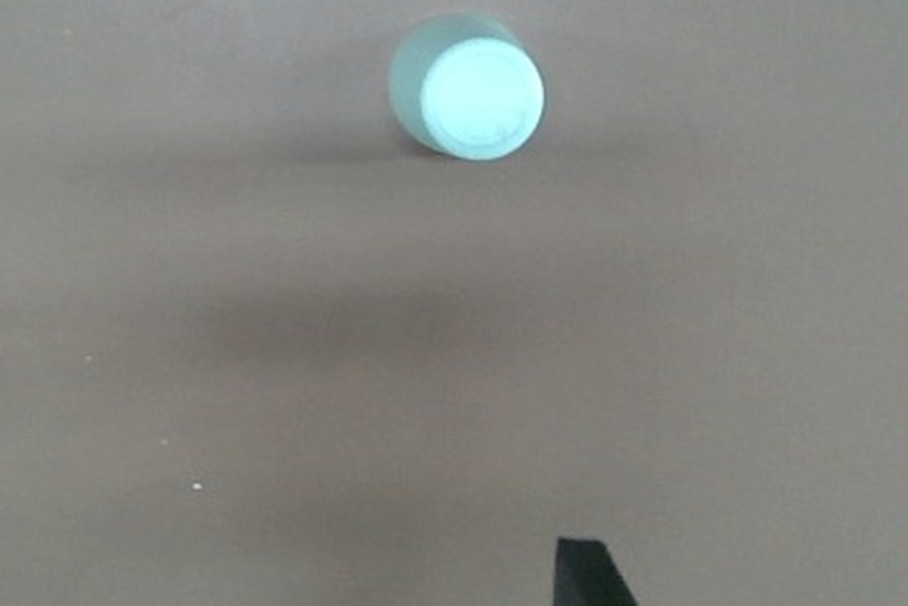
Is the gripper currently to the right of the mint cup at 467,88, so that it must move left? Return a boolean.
false

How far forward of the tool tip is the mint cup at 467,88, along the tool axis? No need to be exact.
28 cm

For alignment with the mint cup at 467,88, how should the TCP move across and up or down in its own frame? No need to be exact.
right by 7 cm / up by 8 cm

